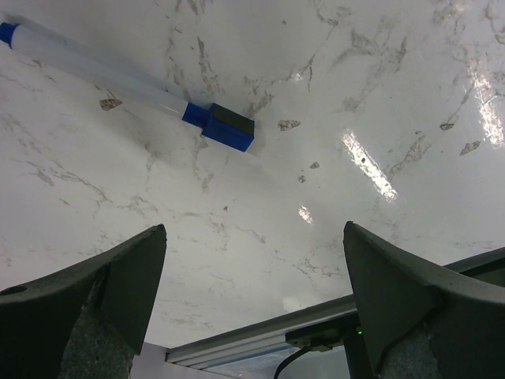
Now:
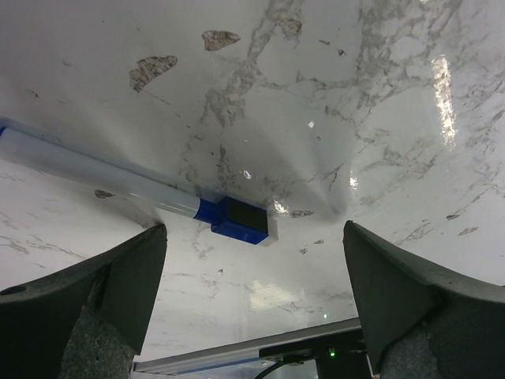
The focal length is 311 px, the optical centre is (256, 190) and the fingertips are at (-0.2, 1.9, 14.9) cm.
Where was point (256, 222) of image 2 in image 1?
[242, 124]
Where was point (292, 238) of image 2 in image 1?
[285, 159]
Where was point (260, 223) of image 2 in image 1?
[246, 126]
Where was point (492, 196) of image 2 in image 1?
[482, 94]
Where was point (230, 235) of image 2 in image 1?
[217, 139]
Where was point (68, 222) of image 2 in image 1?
[82, 143]
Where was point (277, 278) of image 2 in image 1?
[283, 221]
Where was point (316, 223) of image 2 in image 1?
[307, 139]
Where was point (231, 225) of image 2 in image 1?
[217, 123]
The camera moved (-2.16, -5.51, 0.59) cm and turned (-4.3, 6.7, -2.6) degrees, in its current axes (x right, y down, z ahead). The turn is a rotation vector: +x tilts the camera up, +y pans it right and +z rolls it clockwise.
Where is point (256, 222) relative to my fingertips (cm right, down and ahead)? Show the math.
Same point in image 1: (242, 124)
Lens distortion: small
With the camera's turn undone = (242, 124) rotated by (4.3, -6.7, 2.6) degrees = (208, 97)
Shift in y = 97 − 222 = -125 px
Pixels from centre = 97 − 190 = -93 px
Depth = (focal length × move down − pixels from centre × move ahead) / shift = (311 × (-5.51) − (-93) × 0.59) / (-125) = (-1713.61 − (-54.87)) / (-125) = -1658.74 / (-125) = 13.3 cm
Right of the camera = (x − centre x) × depth / focal length = (256 − 256) × 13.3 / 311 = 0.0 cm
Down from the camera = (y − centre y) × depth / focal length = (222 − 190) × 13.3 / 311 = 1.4 cm
From the fingertips = (right, down, depth) − fingertips = (0.0, 1.4, 13.3) − (-0.2, 1.9, 14.9) = (0.2, -0.5, -1.6) cm
Between the fingers? maybe
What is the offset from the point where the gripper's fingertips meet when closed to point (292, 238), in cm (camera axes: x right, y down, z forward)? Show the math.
Same point in image 1: (285, 159)
Lens distortion: small
With the camera's turn undone = (285, 159) rotated by (4.3, -6.7, 2.6) degrees = (251, 136)
Shift in y = 136 − 238 = -102 px
Pixels from centre = 136 − 190 = -54 px
Depth = (focal length × move down − pixels from centre × move ahead) / shift = (311 × (-5.51) − (-54) × 0.59) / (-102) = (-1713.61 − (-31.86)) / (-102) = -1681.75 / (-102) = 16.5 cm
Right of the camera = (x − centre x) × depth / focal length = (292 − 256) × 16.5 / 311 = 1.9 cm
Down from the camera = (y − centre y) × depth / focal length = (238 − 190) × 16.5 / 311 = 2.5 cm
From the fingertips = (right, down, depth) − fingertips = (1.9, 2.5, 16.5) − (-0.2, 1.9, 14.9) = (2.1, 0.6, 1.6) cm
Between the fingers? maybe
